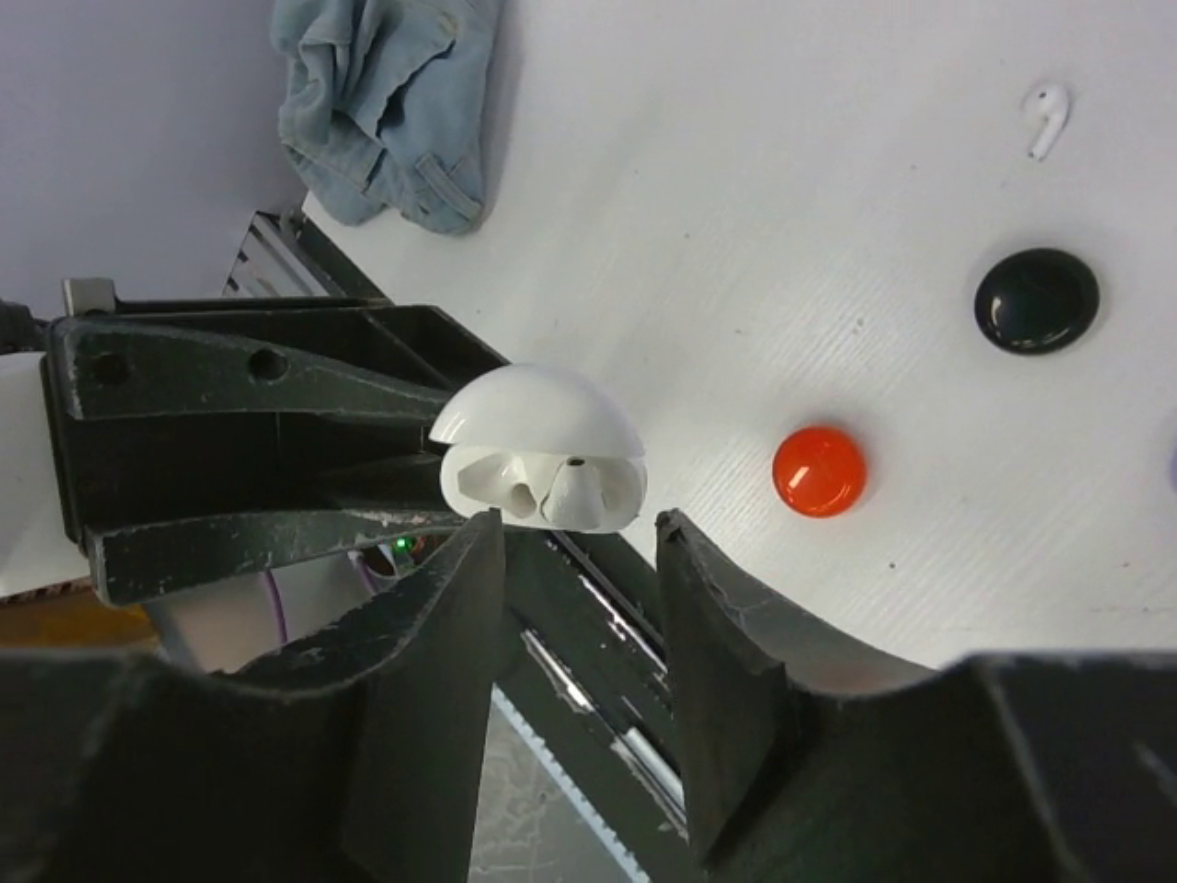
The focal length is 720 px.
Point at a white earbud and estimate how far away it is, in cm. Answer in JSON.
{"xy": [1049, 105], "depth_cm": 32.9}
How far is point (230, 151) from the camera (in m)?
0.619
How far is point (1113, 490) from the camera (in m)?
0.321
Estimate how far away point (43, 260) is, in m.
0.577
